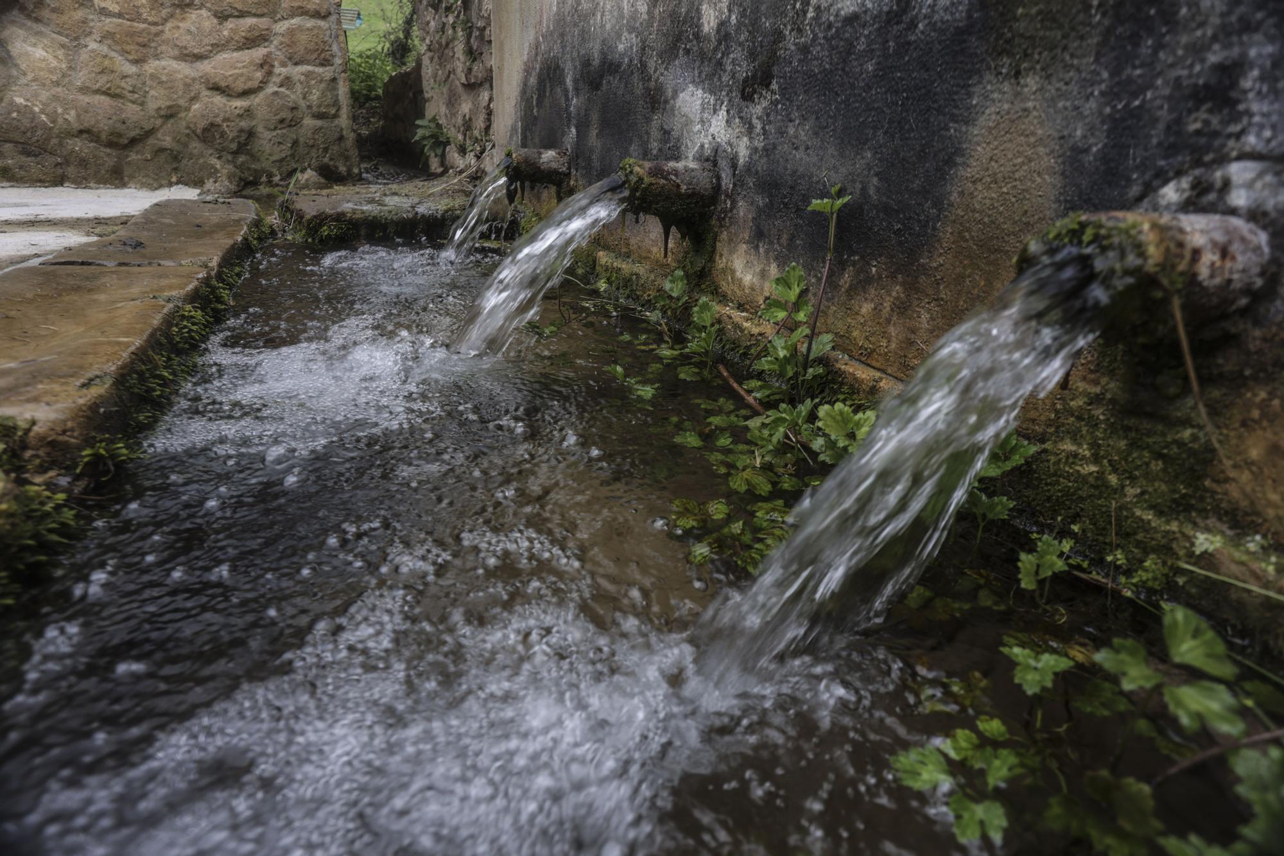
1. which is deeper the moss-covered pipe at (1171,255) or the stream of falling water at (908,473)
The stream of falling water.
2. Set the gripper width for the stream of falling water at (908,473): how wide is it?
~3.8 inches.
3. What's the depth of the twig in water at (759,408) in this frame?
~42.4 inches.
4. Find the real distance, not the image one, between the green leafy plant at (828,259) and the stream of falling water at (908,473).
~14.5 inches.
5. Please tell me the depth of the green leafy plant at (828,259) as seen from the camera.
~39.7 inches.
